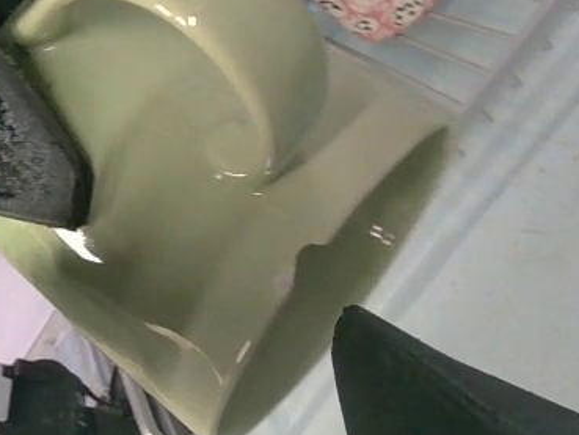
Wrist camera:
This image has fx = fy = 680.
Distance from the spot at (251, 24) to the spot at (248, 35)? Measure in m.
Answer:
0.002 meters
Q: distance between the spot at (90, 154) and the spot at (482, 324)? Measure in m.
Answer:
0.331 meters
At what distance from the camera does the spot at (38, 167) appear? Measure in m.
Answer:
0.120 meters
what is distance of the spot at (426, 261) to the camera
Measure in m.
Answer:
0.457 meters
